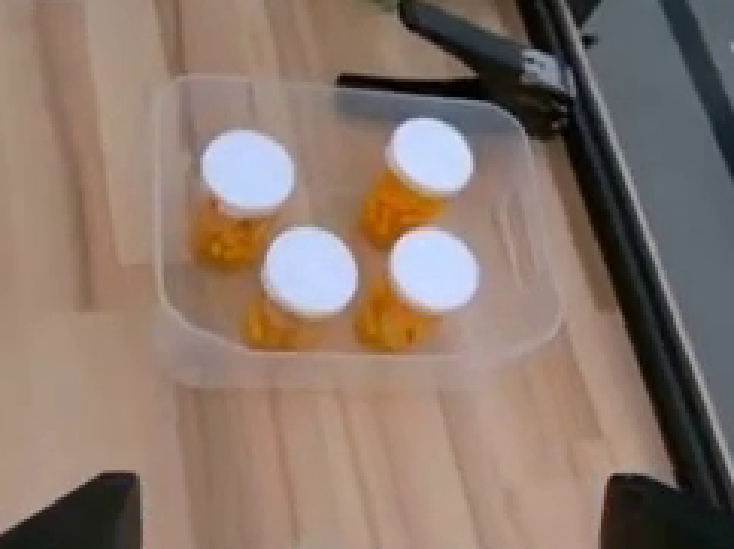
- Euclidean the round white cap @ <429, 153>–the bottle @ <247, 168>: 9.9 centimetres
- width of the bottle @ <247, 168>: 4.0 centimetres
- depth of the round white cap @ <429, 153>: 51.0 centimetres
